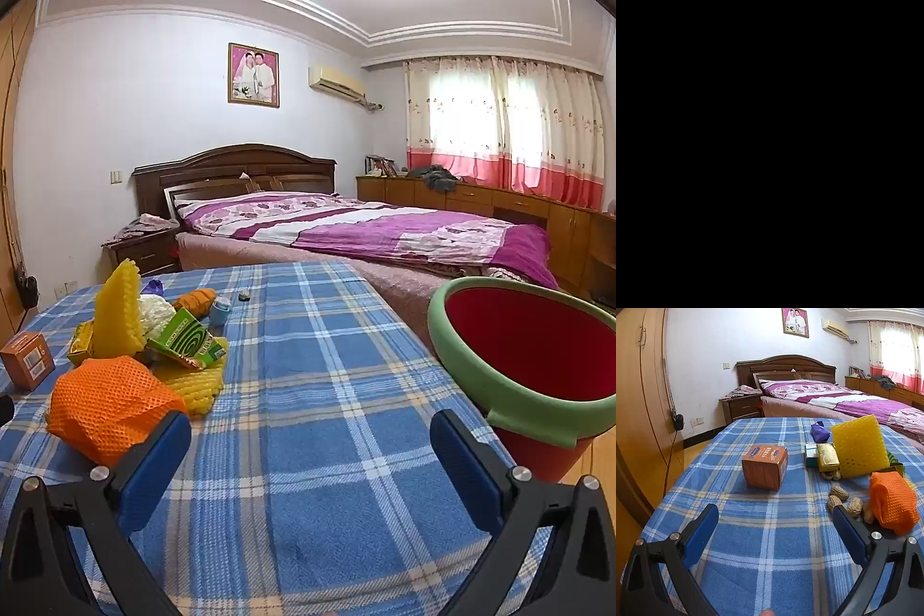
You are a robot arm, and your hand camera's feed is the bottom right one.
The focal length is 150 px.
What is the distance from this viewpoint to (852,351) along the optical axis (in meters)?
2.44

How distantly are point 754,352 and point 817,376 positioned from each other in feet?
4.13

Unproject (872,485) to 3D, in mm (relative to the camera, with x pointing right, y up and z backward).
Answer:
(111, -25, -129)

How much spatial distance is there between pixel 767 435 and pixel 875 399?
1.76 metres

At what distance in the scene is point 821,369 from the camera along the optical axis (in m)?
2.26

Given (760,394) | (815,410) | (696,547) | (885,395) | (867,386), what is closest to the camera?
(696,547)

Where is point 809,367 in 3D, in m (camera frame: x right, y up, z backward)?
(0.682, 1.679, -2.135)

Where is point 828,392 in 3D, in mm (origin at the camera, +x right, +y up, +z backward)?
(739, 904, -1616)

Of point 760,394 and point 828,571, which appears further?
point 760,394

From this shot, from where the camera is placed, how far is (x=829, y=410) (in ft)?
3.15

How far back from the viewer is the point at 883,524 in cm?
9.6

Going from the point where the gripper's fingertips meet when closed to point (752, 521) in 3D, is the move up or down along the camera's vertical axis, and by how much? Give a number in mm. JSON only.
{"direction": "down", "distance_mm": 29}

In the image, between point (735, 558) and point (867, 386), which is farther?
point (867, 386)

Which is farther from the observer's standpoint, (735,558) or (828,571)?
(735,558)

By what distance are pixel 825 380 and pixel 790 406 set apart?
1.79m

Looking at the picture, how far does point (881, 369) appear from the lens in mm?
2036

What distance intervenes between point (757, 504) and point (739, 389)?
1.81 metres

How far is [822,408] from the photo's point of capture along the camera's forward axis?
3.358ft

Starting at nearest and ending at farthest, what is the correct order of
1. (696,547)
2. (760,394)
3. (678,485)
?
(696,547), (678,485), (760,394)

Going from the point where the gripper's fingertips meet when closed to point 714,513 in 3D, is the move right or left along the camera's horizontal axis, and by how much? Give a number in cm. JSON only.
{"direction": "left", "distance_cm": 4.9}

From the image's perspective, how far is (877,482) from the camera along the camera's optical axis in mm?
122

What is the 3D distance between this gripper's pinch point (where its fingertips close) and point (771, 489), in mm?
60

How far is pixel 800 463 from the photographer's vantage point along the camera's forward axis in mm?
236

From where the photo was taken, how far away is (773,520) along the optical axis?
0.492ft

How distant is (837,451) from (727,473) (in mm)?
173

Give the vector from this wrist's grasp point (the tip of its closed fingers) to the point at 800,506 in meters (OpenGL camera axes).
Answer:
(0.031, -0.015, -0.033)

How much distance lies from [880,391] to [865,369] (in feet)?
2.76
